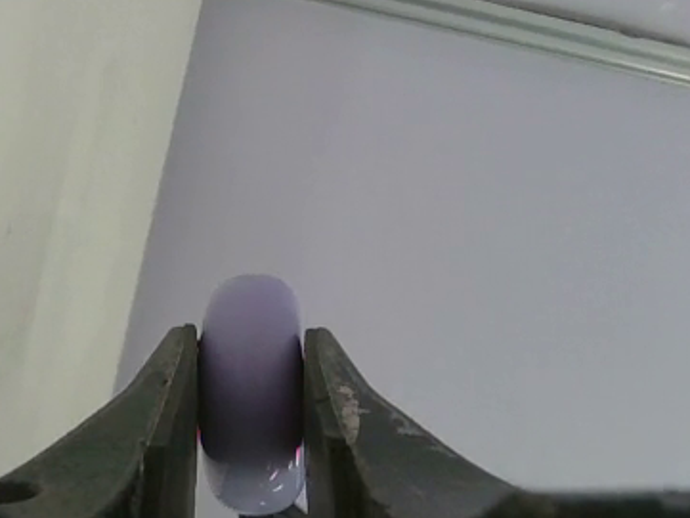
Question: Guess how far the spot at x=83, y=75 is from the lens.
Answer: 36.8 cm

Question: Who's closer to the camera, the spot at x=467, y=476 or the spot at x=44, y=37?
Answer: the spot at x=467, y=476

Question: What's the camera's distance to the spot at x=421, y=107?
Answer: 78.9 cm

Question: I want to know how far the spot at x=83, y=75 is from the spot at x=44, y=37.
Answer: 6.8 cm

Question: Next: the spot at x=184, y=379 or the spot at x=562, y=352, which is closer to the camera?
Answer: the spot at x=184, y=379

